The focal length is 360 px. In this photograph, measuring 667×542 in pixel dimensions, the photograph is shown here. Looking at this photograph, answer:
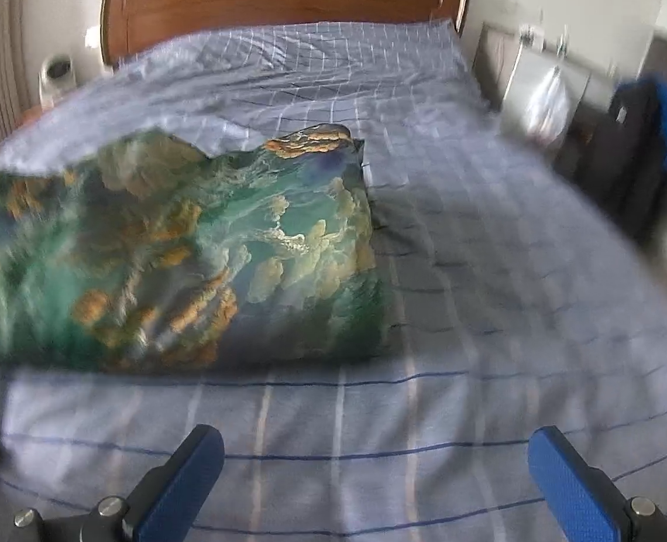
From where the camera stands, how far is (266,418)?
0.238 metres

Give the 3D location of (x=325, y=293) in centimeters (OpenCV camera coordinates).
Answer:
(-0.6, 1.5, 24.8)

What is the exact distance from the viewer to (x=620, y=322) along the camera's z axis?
31.1 centimetres

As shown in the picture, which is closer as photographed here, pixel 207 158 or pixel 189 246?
pixel 189 246

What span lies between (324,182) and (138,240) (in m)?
0.171

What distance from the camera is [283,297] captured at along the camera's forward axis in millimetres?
245

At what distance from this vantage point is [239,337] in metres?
0.238

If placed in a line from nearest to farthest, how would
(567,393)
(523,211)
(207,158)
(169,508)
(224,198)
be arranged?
(169,508) < (567,393) < (224,198) < (207,158) < (523,211)

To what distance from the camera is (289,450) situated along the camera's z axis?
222 millimetres

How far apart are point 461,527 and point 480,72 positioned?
2070mm

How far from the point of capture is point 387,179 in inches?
19.29

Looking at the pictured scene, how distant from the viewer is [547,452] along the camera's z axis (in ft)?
0.262

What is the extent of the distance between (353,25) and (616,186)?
4.699 feet

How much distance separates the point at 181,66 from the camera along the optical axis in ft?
3.624

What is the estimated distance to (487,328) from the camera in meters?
0.292

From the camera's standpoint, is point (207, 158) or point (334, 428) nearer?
point (334, 428)

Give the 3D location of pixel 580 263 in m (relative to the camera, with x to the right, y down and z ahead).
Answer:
(0.314, -0.020, 0.386)

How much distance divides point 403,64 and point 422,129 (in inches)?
34.26

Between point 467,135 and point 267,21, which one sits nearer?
point 467,135

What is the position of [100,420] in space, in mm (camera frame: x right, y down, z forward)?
(-186, 106, 220)

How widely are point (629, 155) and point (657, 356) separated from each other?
1.465 metres

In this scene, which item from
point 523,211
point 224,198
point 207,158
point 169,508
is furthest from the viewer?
point 523,211

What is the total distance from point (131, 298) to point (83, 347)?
0.190 feet
